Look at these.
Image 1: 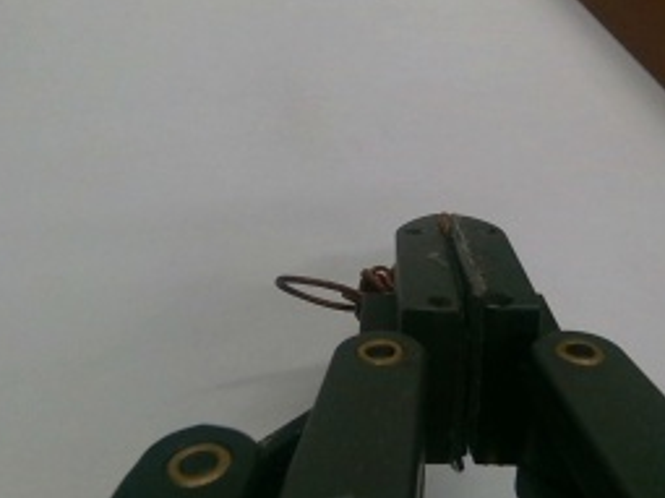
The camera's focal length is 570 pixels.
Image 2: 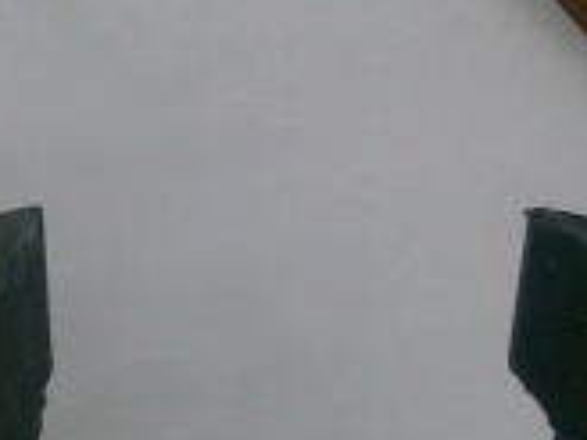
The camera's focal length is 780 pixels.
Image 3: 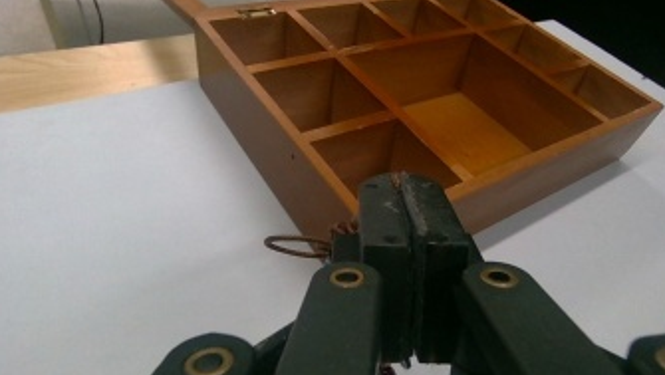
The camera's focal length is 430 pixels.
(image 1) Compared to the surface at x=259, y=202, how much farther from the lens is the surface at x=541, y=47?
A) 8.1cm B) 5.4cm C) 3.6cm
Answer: A)
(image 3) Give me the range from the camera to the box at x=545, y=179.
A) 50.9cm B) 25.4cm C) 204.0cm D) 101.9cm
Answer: B)
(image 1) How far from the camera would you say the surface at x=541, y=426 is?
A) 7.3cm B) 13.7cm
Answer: A)
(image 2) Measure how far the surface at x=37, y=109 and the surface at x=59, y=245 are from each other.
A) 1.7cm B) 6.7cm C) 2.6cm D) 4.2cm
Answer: D)
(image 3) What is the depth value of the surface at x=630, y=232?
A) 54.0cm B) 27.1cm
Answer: B)
